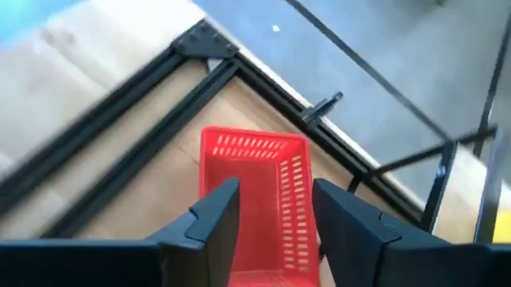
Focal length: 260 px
Question: Need the left-right offset of the red basket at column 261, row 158 wrt the fingertips. Use millimetres. Number only. Count right as positive.
Answer: -6

Question: From the tips of the fingers, how far forward along the approach axis is the red basket? Use millimetres. Number only.
Answer: 195

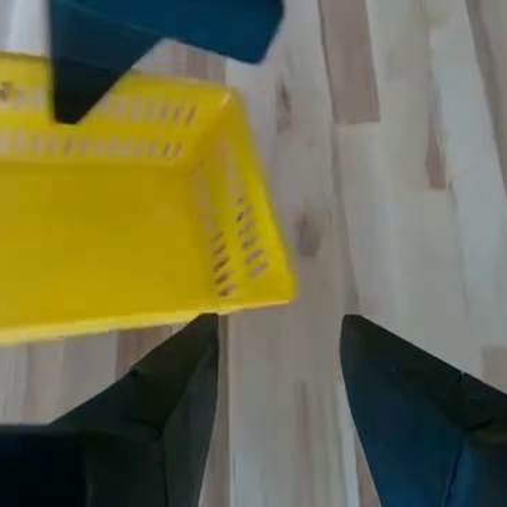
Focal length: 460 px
Question: Need the left-right offset of the yellow basket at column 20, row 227 wrt the fingertips. Use millimetres. Number only. Use signs: + is right.
Answer: -118

Question: From the tips of the fingers, how far forward along the approach axis is the yellow basket? Use millimetres. Number only.
Answer: 110

